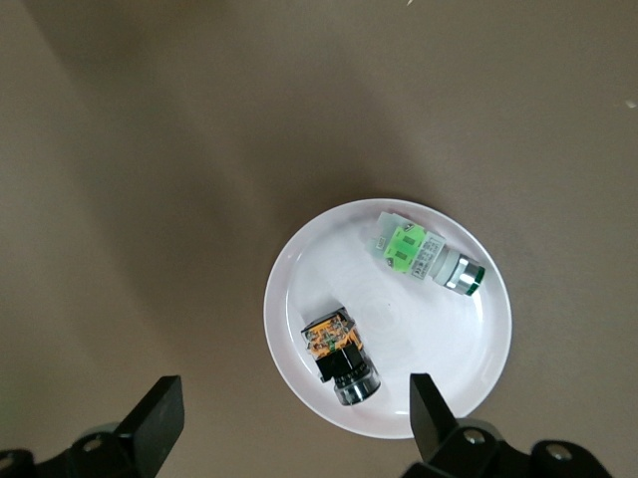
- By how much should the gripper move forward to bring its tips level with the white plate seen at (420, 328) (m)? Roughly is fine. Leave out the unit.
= 0.13
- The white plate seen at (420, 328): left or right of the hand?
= right
